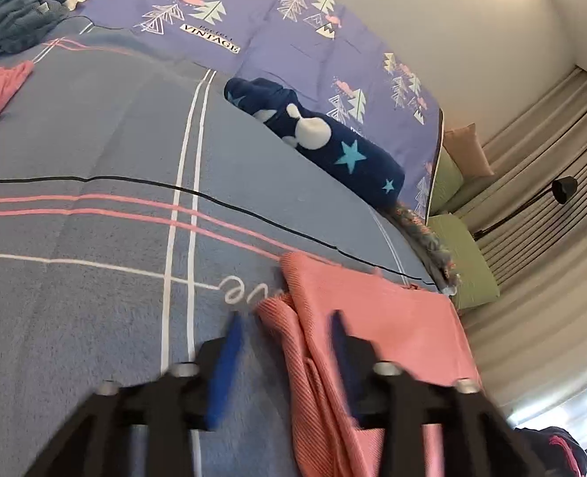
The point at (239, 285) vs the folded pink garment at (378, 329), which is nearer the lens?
The point at (239, 285)
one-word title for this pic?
Bedroom
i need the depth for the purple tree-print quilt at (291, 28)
71.4 centimeters
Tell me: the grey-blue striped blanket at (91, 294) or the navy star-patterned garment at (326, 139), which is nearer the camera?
The grey-blue striped blanket
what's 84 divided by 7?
84 divided by 7 is 12.
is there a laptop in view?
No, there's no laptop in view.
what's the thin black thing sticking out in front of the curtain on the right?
A lamp on an arm
